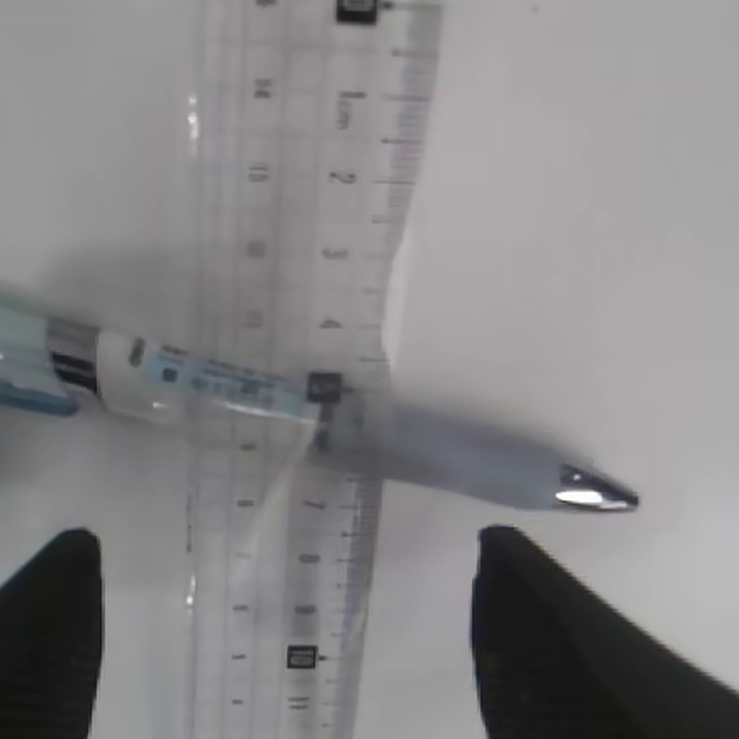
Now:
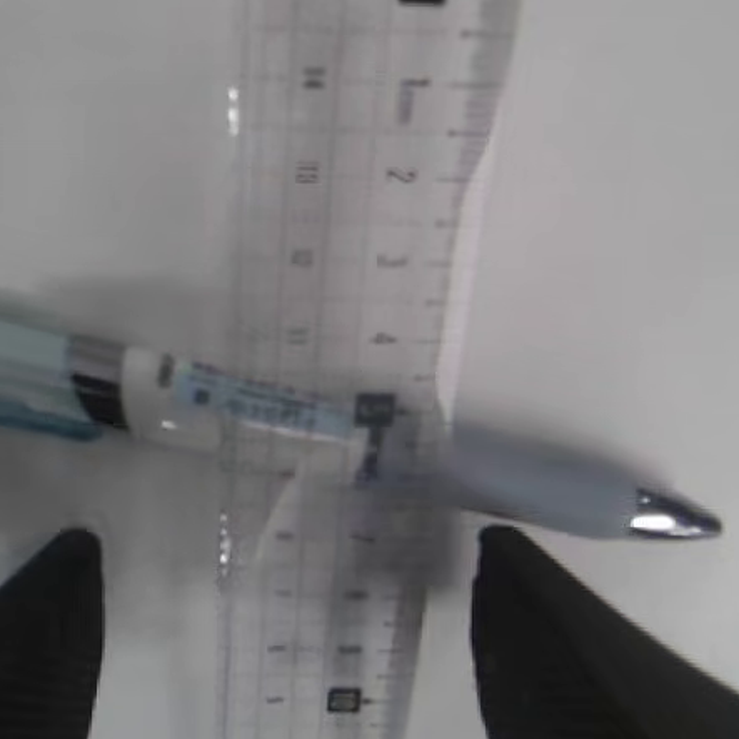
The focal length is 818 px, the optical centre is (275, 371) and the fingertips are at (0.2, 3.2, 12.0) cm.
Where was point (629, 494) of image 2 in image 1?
[555, 470]
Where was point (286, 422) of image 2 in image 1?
[245, 400]
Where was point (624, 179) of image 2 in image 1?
[540, 184]
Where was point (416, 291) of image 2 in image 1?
[357, 280]
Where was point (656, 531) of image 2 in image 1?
[581, 504]
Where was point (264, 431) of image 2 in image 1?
[226, 407]
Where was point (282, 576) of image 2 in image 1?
[244, 541]
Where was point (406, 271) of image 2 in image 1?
[347, 262]
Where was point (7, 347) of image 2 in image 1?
out of view
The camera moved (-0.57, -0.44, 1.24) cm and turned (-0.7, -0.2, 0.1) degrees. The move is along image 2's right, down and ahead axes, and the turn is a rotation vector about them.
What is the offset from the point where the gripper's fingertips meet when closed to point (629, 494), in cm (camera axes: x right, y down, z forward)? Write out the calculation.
In image 1: (555, 470)
Lens distortion: small
Without the rotation = (555, 470) rotated by (0.7, 0.2, -0.1) degrees = (558, 459)
Shift in x = 558 - 629 = -71 px
Pixels from centre = 558 - 275 = 283 px
Depth = (focal length * move right - pixels from centre * move ahead) / shift = (818 * (-0.57) - 283 * 1.24) / (-71) = (-466.26 - 350.92) / (-71) = -817.18 / (-71) = 11.5 cm
Right of the camera = (x - centre x) * depth / focal length = (629 - 275) * 11.5 / 818 = 5.0 cm
Down from the camera = (y - centre y) * depth / focal length = (494 - 371) * 11.5 / 818 = 1.7 cm
Offset = (right, down, depth) - fingertips = (5.0, 1.7, 11.5) - (0.2, 3.2, 12.0) = (4.8, -1.5, -0.5) cm
Is that point where the fingertips would close? maybe
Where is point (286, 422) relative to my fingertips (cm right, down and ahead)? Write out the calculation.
In image 1: (245, 400)
Lens distortion: small
Without the rotation = (245, 400) rotated by (0.7, 0.2, -0.1) degrees = (248, 390)
Shift in x = 248 - 286 = -38 px
Pixels from centre = 248 - 275 = -27 px
Depth = (focal length * move right - pixels from centre * move ahead) / shift = (818 * (-0.57) - (-27) * 1.24) / (-38) = (-466.26 - (-33.48)) / (-38) = -432.78 / (-38) = 11.4 cm
Right of the camera = (x - centre x) * depth / focal length = (286 - 275) * 11.4 / 818 = 0.2 cm
Down from the camera = (y - centre y) * depth / focal length = (422 - 371) * 11.4 / 818 = 0.7 cm
Offset = (right, down, depth) - fingertips = (0.2, 0.7, 11.4) - (0.2, 3.2, 12.0) = (0.0, -2.5, -0.6) cm
Is that point where the fingertips would close? no
